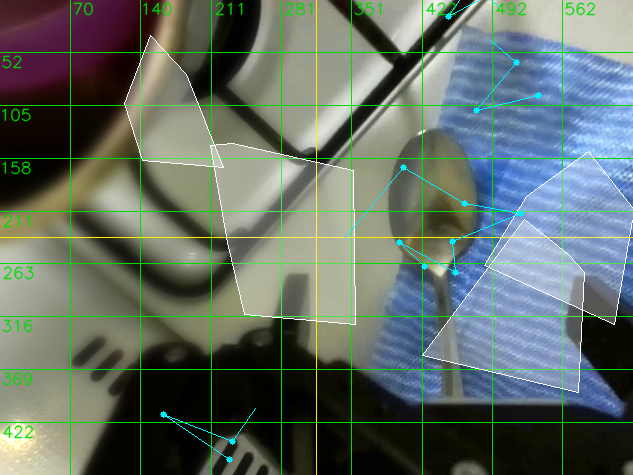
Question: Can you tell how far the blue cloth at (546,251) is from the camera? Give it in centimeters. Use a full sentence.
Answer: From the viewpoint of this photo, the blue cloth at (546,251) is 20.6 centimetres away.

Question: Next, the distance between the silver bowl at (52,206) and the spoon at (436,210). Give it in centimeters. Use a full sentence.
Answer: Measured in 3D, the distance from the silver bowl at (52,206) to the spoon at (436,210) is 14.8 centimetres.

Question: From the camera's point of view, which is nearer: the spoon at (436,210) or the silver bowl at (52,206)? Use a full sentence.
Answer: In this photo, of the spoon at (436,210) and the silver bowl at (52,206), the one closer to the camera is the silver bowl.

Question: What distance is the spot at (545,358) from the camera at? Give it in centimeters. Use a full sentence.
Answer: In camera coordinates, the spot at (545,358) has a depth of 20.9 centimetres.

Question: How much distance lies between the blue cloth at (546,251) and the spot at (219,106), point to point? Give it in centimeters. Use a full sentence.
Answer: The straight-line distance between the blue cloth at (546,251) and the spot at (219,106) is 17.5 centimetres.

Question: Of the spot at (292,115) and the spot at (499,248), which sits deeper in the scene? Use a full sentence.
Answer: Given the spot at (292,115) and the spot at (499,248), the farther one from the lens is the spot at (292,115).

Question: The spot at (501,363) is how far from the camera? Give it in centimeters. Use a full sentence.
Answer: The z-distance from the camera to the spot at (501,363) is 21.7 centimetres.

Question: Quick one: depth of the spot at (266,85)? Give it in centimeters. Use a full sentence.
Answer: The camera sees the spot at (266,85) at a depth of 24.8 centimetres.

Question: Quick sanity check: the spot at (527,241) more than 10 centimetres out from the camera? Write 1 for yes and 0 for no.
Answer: 1

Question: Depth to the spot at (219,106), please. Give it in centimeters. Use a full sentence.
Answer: The spot at (219,106) lies at roughly 25.5 centimetres from the camera.

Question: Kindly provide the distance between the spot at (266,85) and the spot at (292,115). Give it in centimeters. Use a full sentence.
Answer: The real-world distance between the spot at (266,85) and the spot at (292,115) is approximately 2.0 centimetres.

